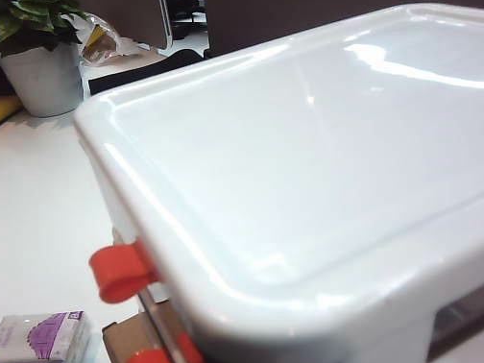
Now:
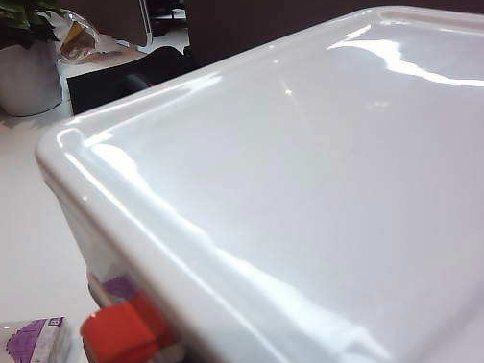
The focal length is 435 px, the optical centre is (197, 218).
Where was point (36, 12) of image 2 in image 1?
[59, 15]
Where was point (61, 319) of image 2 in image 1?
[81, 313]
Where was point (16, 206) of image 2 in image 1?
[38, 204]
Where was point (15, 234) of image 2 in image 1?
[37, 231]
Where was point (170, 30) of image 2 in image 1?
[190, 33]
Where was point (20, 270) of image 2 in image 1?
[41, 265]
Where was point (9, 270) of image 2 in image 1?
[30, 265]
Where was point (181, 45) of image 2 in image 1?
[200, 48]
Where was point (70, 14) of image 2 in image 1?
[92, 18]
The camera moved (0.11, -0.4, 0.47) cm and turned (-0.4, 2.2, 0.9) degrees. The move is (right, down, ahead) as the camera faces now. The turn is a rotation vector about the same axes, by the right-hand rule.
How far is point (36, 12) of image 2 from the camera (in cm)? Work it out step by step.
Match in image 1: (59, 15)
Lens distortion: small
Without the rotation = (59, 15) rotated by (0.4, -2.2, -0.9) degrees = (37, 11)
Disparity in x = 37 - 36 = 1 px, too small to triangulate
Estimated depth ≈ 75.2 cm
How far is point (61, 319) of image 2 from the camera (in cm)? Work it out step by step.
Match in image 1: (81, 313)
Lens distortion: small
Without the rotation = (81, 313) rotated by (0.4, -2.2, -0.9) degrees = (65, 313)
Disparity in y = 313 - 319 = -6 px, too small to triangulate
Estimated depth ≈ 37.1 cm
